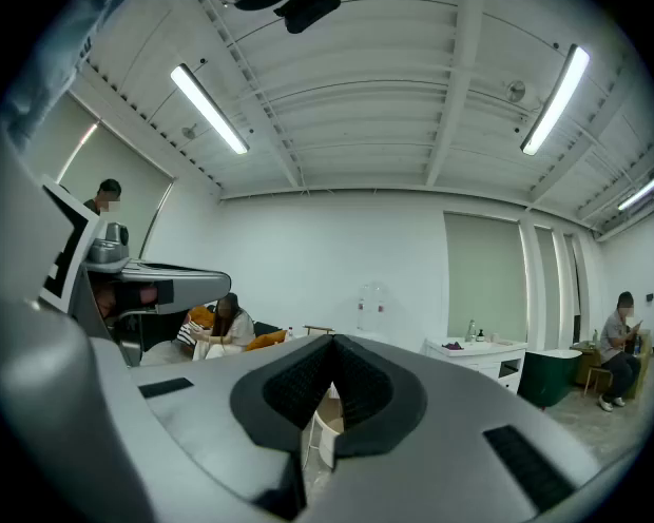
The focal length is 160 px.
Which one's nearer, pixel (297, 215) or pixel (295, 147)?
Looks like pixel (295, 147).

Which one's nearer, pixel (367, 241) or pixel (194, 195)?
Looks like pixel (367, 241).

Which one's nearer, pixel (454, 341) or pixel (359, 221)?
Looks like pixel (454, 341).

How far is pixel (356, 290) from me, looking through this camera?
Around 1.91 m.

